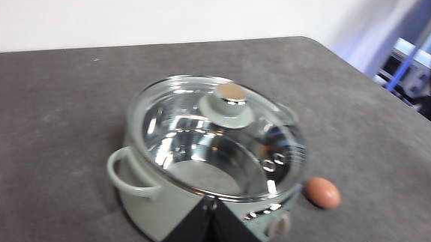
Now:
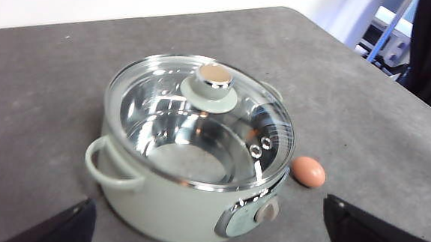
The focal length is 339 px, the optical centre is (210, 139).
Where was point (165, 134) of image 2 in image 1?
[183, 151]
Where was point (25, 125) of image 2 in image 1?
[53, 138]
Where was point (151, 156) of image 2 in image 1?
[169, 169]
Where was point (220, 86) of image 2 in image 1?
[237, 103]
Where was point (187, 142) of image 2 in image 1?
[203, 160]
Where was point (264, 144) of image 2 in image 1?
[277, 159]
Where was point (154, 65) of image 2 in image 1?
[175, 85]
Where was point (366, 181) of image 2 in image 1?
[383, 206]
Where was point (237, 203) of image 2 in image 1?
[249, 215]
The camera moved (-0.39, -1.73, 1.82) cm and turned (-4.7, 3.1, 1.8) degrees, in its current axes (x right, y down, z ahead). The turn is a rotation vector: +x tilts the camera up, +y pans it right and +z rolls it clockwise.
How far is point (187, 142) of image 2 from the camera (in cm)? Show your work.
Match in image 1: (203, 160)
Lens distortion: small
With the camera's turn undone = (203, 160) rotated by (4.7, -3.1, -1.8) degrees = (185, 133)
Shift in y = 133 - 142 = -9 px, too small to triangulate
Depth by eye ≈ 52.7 cm
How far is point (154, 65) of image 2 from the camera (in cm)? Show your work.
Match in image 1: (175, 85)
Lens distortion: small
With the camera's turn undone = (175, 85) rotated by (4.7, -3.1, -1.8) degrees = (153, 57)
Shift in y = 57 - 65 = -8 px, too small to triangulate
Depth by eye ≈ 46.0 cm
